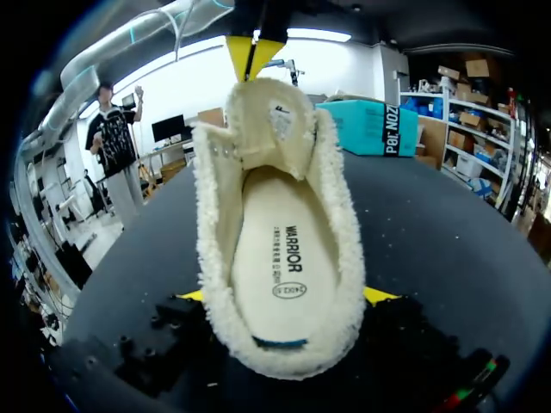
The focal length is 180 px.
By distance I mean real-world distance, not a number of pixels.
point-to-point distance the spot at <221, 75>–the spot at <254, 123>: 352 cm.
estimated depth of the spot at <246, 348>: 5 cm.
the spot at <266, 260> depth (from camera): 11 cm.
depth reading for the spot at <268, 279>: 9 cm.
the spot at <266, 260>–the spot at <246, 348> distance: 6 cm.
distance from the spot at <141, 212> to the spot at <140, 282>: 19 cm.
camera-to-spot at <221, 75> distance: 229 cm.
